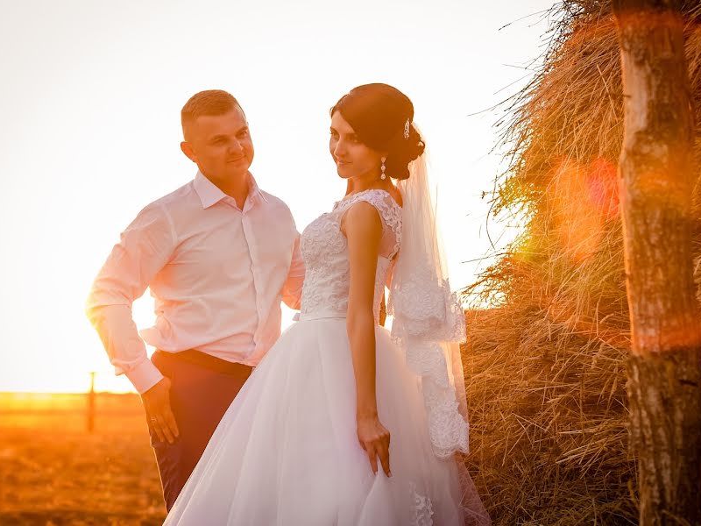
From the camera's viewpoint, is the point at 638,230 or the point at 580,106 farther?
the point at 580,106

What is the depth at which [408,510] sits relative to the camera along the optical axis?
9.79ft

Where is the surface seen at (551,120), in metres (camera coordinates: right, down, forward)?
(1.13, -0.80, 3.80)

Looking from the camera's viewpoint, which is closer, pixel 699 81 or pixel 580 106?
pixel 699 81

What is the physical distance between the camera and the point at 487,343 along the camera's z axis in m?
4.12

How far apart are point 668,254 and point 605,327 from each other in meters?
1.15

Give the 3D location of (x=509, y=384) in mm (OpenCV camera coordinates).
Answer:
(888, 677, 3796)

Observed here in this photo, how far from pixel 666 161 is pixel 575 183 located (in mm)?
1429

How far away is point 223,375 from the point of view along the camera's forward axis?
4178 mm

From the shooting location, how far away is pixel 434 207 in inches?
142

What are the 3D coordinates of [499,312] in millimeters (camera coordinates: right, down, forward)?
(916, 303, 4169)

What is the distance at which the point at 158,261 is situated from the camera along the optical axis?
413 centimetres

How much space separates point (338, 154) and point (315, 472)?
1.54 meters

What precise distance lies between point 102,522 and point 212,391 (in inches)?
253

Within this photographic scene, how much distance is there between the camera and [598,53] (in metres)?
3.57

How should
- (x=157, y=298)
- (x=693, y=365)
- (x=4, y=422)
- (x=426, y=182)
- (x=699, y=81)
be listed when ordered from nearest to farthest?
(x=693, y=365) → (x=699, y=81) → (x=426, y=182) → (x=157, y=298) → (x=4, y=422)

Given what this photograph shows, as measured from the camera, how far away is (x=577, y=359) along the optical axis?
11.1ft

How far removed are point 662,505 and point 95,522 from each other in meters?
8.81

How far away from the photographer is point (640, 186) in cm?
222

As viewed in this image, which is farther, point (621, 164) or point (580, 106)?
point (580, 106)

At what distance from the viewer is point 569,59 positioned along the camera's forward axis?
3.84 meters

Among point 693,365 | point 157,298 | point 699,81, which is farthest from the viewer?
point 157,298

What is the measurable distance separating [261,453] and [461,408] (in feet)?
3.47
